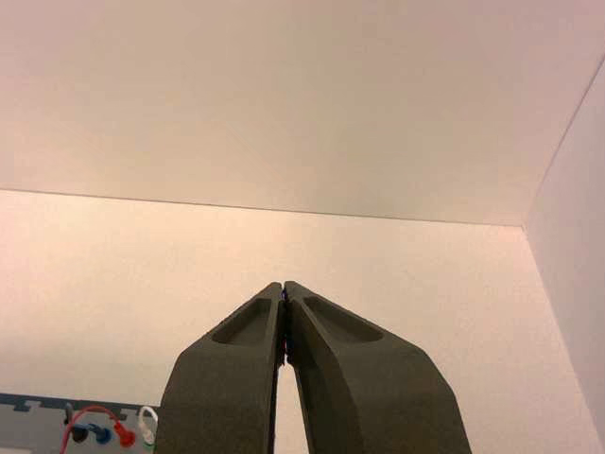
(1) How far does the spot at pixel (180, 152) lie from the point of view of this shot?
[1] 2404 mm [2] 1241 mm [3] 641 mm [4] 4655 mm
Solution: [3]
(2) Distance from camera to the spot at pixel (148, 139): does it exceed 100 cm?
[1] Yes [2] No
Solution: [2]
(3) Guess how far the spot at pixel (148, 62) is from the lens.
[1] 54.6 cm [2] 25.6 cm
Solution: [1]
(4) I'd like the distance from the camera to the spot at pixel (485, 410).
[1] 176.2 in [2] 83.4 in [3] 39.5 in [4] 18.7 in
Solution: [4]
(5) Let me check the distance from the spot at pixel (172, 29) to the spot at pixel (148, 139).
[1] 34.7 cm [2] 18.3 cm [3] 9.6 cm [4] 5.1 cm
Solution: [2]
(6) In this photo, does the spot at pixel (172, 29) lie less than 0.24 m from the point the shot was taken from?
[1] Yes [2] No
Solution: [2]
